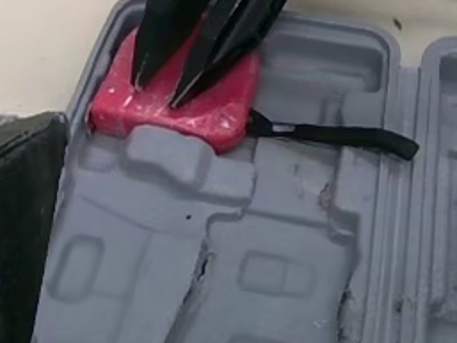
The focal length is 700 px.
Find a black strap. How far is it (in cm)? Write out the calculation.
Position in the image: (329, 135)
Opposite edges: (250, 122), (419, 148)
Size in the image = sqrt((419 - 250)^2 + (148 - 122)^2) = 171 px
Actual size ≈ 6.3 cm
Depth = focal length * actual size / size in the image = 700 * 6.3 / 171 = 25.8 cm
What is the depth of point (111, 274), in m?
0.231
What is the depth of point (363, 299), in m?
0.220
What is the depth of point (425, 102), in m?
0.261
